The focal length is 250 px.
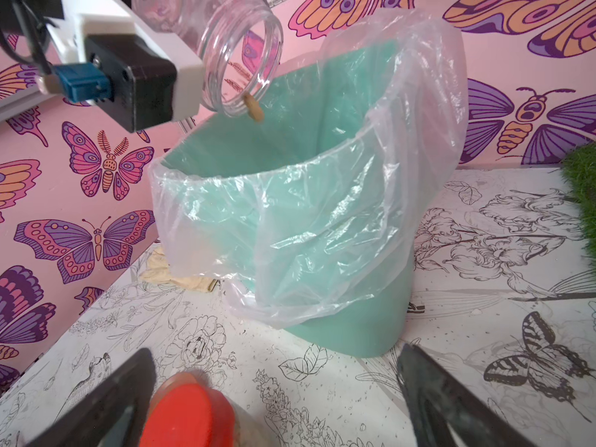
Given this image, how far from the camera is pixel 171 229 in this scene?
181 mm

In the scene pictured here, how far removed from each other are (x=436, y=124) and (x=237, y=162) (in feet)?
0.705

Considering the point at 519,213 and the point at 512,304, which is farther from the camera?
the point at 519,213

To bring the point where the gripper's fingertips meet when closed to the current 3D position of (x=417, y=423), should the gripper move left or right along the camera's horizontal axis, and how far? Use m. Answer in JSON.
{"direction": "right", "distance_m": 0.048}

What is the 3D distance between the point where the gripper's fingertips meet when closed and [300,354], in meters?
0.260

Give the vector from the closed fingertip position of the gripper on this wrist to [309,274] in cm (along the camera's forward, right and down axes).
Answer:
(7.0, 1.5, -1.8)

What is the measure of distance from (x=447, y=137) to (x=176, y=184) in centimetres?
19.0

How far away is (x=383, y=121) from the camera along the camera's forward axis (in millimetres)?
130

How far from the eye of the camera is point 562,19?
0.344 metres

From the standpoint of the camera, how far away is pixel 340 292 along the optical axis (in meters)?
0.173

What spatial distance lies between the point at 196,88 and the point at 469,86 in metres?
0.464

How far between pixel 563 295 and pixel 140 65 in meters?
0.417

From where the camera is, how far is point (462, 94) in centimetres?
19.1

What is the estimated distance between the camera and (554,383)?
0.248m

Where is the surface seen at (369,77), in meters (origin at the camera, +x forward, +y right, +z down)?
(0.258, 0.070, -0.138)

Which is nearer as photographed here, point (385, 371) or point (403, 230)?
point (403, 230)

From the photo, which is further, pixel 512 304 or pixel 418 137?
pixel 512 304

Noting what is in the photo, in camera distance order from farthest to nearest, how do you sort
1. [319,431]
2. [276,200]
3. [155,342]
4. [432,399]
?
[155,342], [319,431], [276,200], [432,399]

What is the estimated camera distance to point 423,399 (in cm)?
8.7

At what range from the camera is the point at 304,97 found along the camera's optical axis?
0.301m

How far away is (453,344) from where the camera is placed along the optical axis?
290 millimetres

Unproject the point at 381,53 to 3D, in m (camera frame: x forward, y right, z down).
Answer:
(0.230, 0.074, -0.142)

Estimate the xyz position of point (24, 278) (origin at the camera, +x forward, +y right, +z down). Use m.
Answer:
(0.506, -0.608, 0.113)

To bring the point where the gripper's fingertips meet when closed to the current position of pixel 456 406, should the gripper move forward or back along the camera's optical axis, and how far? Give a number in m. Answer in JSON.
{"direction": "back", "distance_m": 0.024}

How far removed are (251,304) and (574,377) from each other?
291mm

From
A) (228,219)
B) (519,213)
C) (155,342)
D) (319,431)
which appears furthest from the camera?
(155,342)

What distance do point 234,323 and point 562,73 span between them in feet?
1.881
